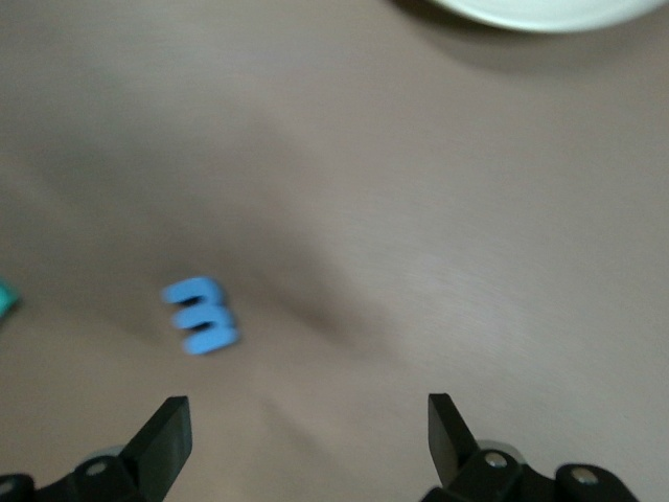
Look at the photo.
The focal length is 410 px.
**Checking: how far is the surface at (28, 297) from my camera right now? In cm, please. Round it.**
About 20 cm

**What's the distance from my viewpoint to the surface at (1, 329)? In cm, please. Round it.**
About 20 cm

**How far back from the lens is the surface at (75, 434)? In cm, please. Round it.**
About 21 cm

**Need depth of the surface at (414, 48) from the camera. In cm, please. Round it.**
About 20 cm

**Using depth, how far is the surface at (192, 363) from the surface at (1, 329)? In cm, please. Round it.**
About 10 cm

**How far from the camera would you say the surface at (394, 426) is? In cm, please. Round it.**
About 22 cm

